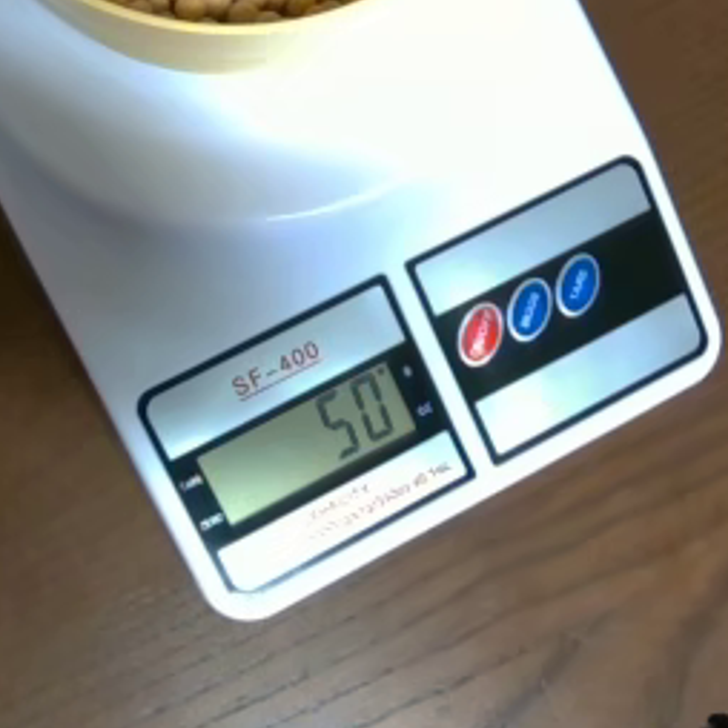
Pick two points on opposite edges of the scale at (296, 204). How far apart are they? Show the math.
True size: about 15.2 cm
Opposite edges: (49, 300), (592, 23)
Size in the image = sqrt((592 - 49)^2 + (300 - 23)^2) = 610 px
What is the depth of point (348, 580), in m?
0.244
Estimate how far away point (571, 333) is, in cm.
23.6
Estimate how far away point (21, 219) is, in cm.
21.3
